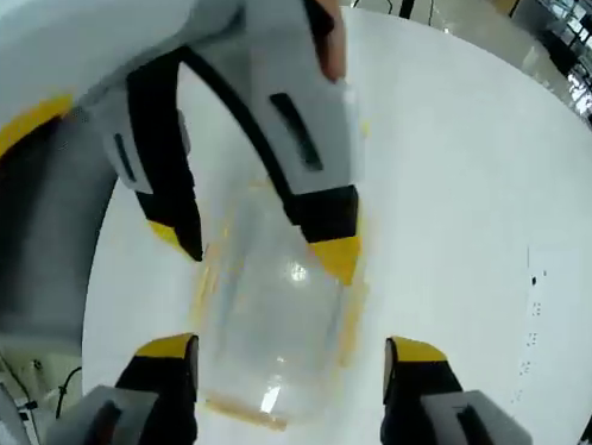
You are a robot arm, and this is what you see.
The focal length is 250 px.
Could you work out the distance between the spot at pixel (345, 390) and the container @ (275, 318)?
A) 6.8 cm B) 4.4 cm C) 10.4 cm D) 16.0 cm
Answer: C) 10.4 cm
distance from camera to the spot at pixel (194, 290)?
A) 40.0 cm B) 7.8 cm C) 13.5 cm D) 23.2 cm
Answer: D) 23.2 cm
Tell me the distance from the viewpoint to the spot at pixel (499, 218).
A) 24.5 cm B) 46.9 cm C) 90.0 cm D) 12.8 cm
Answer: A) 24.5 cm
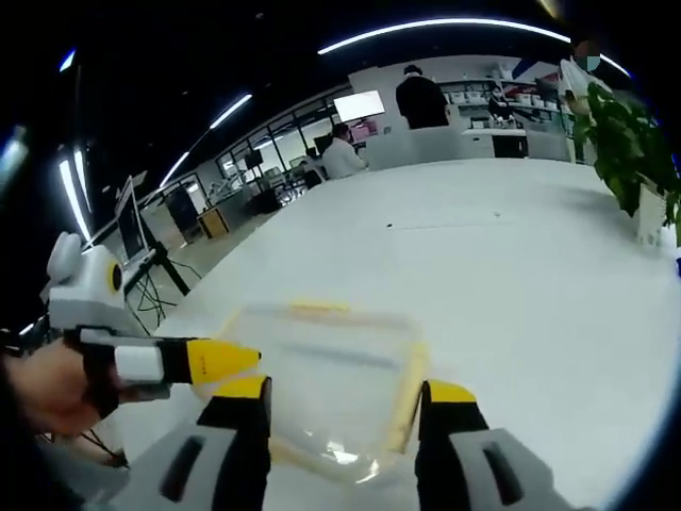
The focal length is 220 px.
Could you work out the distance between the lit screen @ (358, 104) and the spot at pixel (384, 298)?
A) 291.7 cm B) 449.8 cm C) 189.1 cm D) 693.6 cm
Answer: A) 291.7 cm
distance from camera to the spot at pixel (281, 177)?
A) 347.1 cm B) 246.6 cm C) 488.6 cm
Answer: C) 488.6 cm
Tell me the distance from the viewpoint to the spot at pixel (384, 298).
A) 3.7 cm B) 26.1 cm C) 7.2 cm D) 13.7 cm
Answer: B) 26.1 cm
